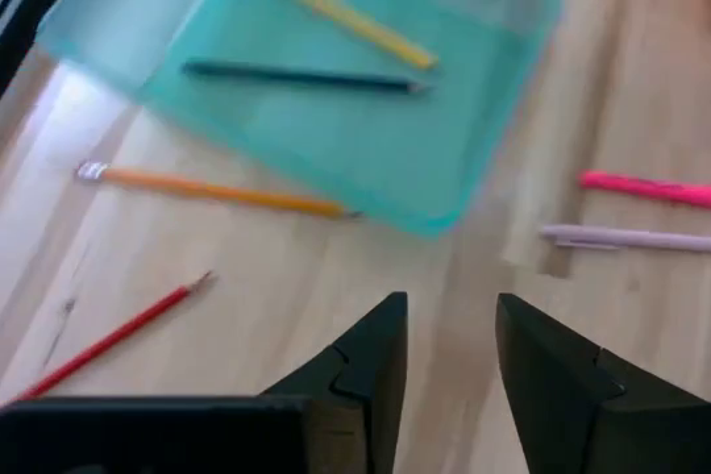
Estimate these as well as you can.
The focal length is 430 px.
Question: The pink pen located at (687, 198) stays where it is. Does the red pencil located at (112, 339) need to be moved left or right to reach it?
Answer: Right.

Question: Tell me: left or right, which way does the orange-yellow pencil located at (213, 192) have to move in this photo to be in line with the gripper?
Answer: Right.

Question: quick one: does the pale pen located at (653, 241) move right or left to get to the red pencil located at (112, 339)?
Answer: Left.

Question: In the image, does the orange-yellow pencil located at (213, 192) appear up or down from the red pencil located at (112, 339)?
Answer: Up.

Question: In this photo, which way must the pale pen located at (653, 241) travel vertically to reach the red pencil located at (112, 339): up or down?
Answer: Down.

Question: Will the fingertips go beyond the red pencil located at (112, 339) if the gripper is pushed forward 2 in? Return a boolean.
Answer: False

